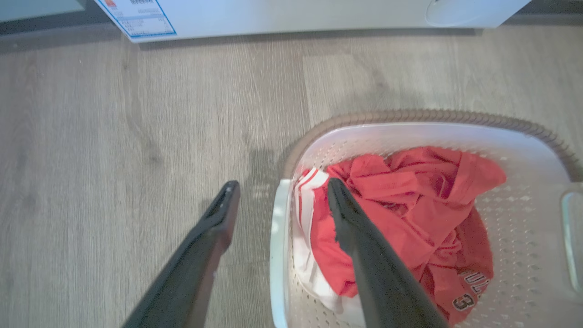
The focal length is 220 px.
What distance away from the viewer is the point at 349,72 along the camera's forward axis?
0.369 m

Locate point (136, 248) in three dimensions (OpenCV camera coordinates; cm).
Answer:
(-21.5, 12.8, 30.6)

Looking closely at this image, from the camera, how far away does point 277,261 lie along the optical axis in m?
0.164

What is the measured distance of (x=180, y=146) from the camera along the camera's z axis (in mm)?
333

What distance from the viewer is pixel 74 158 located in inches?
12.75

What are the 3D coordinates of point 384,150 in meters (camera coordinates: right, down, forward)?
(0.114, -0.009, 0.270)

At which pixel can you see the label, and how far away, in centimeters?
[139, 16], 27.5 centimeters

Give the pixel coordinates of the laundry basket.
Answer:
[437,115]

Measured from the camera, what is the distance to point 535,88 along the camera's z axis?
394 millimetres

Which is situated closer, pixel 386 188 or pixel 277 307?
pixel 277 307

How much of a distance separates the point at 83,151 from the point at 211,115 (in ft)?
0.657

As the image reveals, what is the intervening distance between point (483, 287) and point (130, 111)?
54.9cm

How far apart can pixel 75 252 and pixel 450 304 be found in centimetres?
49.7

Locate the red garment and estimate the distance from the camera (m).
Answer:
[410, 219], 0.262 m

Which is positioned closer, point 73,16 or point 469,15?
point 73,16

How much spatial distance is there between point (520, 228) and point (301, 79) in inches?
13.39

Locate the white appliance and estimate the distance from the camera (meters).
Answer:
(295, 13), 0.301 meters

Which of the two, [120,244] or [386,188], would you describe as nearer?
[386,188]

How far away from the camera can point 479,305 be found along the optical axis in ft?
0.850

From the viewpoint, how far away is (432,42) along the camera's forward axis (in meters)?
0.389

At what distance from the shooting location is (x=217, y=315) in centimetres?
29.8
